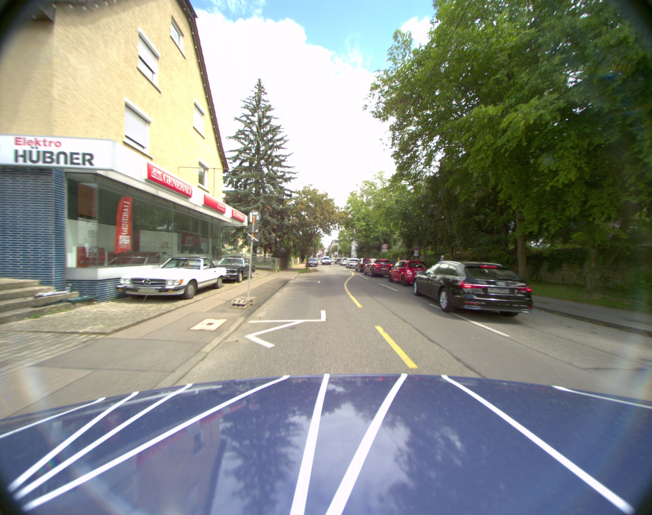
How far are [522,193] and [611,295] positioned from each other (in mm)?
5684

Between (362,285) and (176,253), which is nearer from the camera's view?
(176,253)

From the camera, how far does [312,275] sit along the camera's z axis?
20.7 metres

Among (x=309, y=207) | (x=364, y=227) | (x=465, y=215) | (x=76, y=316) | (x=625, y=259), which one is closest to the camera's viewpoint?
(x=76, y=316)

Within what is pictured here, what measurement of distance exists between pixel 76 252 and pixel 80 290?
1.24 m

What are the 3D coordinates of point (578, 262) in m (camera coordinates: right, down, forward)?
(13.34, 0.13, 12.18)

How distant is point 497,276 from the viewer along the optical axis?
5.46 metres

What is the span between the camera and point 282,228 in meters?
23.5

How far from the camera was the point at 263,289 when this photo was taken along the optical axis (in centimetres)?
1100

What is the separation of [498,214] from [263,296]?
52.8ft

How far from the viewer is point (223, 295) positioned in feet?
29.4

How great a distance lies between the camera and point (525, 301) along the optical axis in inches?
200

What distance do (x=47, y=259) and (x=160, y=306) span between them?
2.67m

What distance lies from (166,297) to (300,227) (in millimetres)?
18141

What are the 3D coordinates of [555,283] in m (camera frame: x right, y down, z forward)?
(13.15, 1.36, 13.21)

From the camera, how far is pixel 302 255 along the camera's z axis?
59.1 metres

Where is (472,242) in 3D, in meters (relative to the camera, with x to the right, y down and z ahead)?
(10.02, -1.25, 15.83)

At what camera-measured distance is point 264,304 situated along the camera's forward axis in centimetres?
786

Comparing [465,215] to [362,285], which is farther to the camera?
[465,215]

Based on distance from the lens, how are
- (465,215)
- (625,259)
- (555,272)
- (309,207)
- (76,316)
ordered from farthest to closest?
(309,207) > (465,215) > (555,272) > (625,259) > (76,316)

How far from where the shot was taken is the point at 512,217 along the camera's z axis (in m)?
13.5

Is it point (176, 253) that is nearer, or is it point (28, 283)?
point (28, 283)

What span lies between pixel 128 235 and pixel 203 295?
3.04 m
